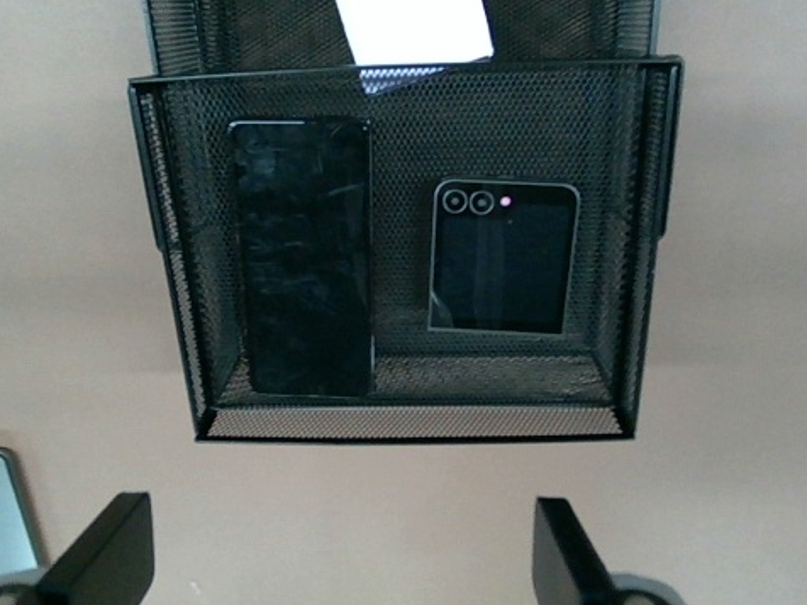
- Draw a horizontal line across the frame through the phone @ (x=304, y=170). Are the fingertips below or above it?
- In the frame, the fingertips are below the phone @ (x=304, y=170).
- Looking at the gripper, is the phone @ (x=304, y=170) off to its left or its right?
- Hmm, left.
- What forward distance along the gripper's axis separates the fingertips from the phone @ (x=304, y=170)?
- 17.7 centimeters in the pointing direction.
